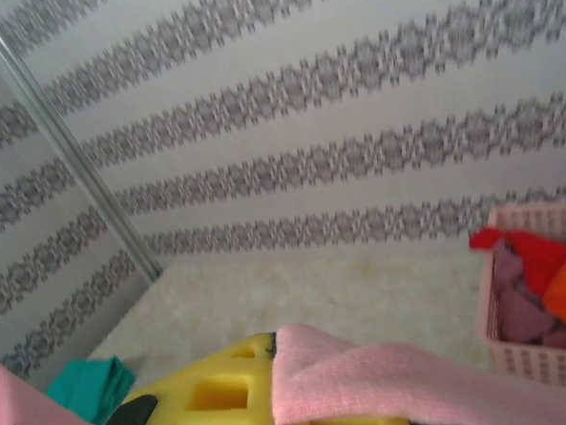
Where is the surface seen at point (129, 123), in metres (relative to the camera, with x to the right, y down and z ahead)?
(-0.314, -0.181, 0.759)

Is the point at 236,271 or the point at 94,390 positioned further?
the point at 236,271

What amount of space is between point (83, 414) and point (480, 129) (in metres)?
0.744

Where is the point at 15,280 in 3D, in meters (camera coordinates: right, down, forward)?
(-0.540, 0.137, 0.742)

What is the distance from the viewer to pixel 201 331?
28.16 inches

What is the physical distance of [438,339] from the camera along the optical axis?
0.508m

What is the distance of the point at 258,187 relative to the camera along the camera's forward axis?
72.3 centimetres

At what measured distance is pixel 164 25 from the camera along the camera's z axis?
0.603 m

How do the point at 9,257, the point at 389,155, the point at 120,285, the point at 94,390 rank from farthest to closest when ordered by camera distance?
the point at 120,285 > the point at 9,257 > the point at 94,390 > the point at 389,155

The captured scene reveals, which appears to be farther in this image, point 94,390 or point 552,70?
point 94,390

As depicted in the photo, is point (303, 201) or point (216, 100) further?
point (303, 201)

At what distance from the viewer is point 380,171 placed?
0.604 metres

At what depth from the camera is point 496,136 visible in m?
0.507

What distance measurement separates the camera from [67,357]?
80.9 cm

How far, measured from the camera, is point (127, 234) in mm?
953

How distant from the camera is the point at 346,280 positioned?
26.80 inches

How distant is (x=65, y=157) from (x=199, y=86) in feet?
1.371

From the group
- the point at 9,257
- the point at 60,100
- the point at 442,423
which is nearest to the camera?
the point at 442,423

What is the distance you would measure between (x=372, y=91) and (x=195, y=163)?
381mm

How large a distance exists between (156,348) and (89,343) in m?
0.241

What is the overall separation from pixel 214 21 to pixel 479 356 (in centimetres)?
59.5

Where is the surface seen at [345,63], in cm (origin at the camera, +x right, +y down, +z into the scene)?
(8.8, -21.1, 53.1)

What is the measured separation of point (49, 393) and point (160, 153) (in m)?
0.494
